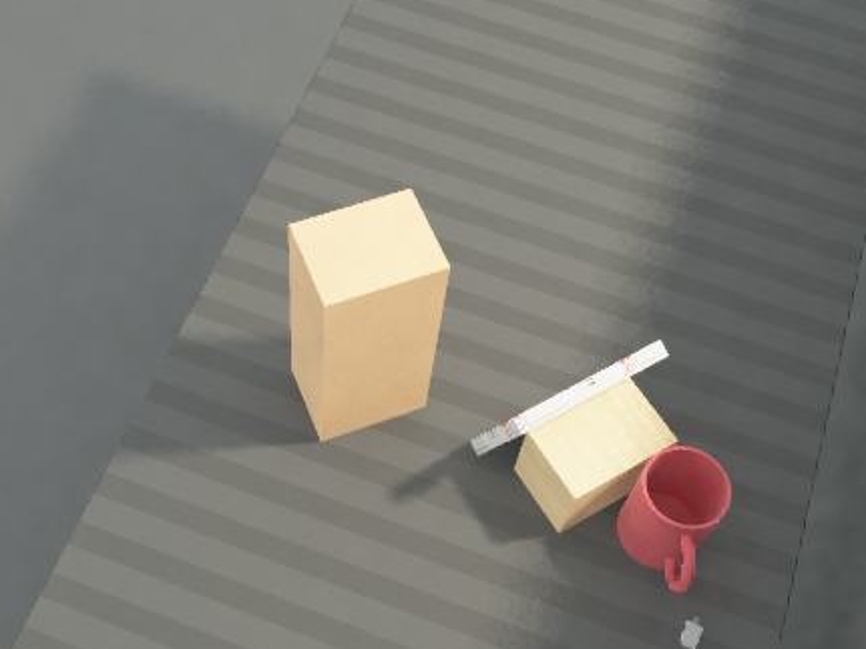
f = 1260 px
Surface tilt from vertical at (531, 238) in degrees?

90 deg

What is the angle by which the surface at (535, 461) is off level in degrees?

89 deg

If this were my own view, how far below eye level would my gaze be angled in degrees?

59 deg

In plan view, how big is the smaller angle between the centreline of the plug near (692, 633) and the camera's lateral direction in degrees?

65 deg

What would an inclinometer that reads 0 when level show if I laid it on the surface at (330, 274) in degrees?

0 deg

